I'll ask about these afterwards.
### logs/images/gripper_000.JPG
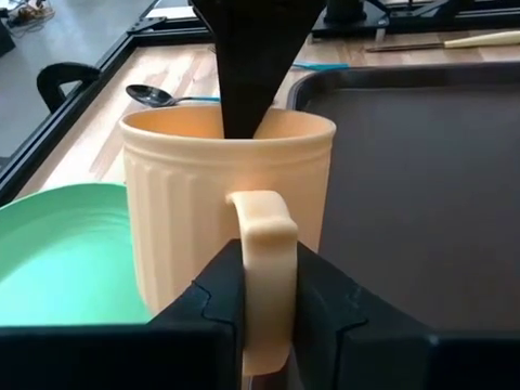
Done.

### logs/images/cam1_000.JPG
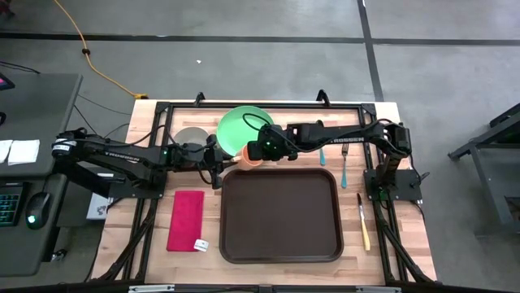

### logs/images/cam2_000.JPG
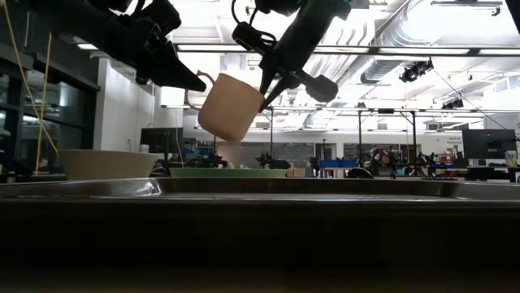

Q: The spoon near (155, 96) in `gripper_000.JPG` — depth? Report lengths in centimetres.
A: 46.9 cm
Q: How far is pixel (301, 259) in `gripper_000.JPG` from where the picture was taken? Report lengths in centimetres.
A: 9.0 cm
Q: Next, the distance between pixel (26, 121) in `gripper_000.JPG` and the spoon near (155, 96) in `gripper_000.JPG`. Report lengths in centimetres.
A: 218.8 cm
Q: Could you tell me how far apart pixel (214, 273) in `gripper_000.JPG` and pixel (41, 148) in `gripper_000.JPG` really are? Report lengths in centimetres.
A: 44.1 cm
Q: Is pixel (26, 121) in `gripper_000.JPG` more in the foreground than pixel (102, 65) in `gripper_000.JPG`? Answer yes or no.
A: no
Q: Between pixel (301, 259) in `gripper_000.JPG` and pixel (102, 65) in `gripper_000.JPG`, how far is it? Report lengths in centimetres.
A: 58.1 cm
